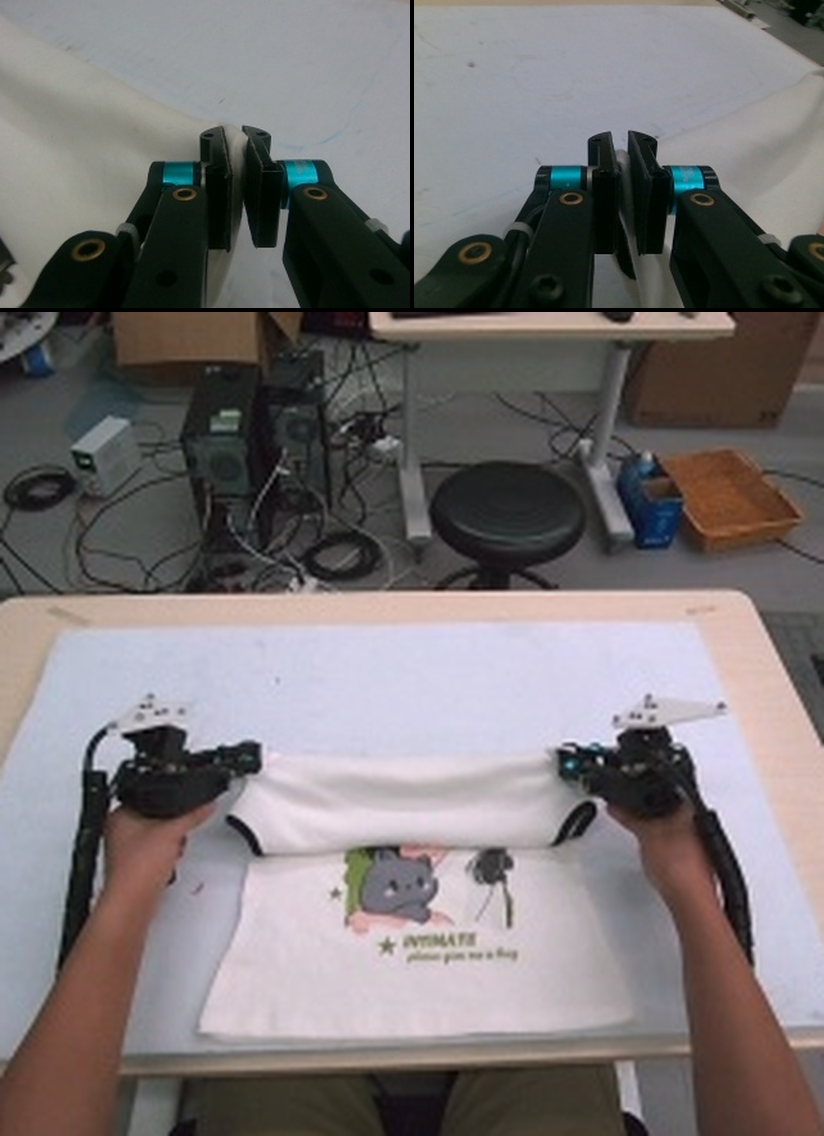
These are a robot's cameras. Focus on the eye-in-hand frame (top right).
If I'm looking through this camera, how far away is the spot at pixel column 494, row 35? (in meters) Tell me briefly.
0.24 m, roughly.
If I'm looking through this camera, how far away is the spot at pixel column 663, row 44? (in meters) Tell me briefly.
0.34 m, roughly.
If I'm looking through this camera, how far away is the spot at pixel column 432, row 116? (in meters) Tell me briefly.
0.16 m, roughly.
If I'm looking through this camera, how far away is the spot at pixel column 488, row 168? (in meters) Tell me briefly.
0.15 m, roughly.
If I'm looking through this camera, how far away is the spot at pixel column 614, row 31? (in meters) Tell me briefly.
0.32 m, roughly.
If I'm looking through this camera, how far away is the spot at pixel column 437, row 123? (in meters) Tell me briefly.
0.16 m, roughly.
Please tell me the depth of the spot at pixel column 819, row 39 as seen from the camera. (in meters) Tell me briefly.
I'd say 3.51 m.
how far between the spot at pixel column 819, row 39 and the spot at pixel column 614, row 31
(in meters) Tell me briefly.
Approximately 4.16 m.
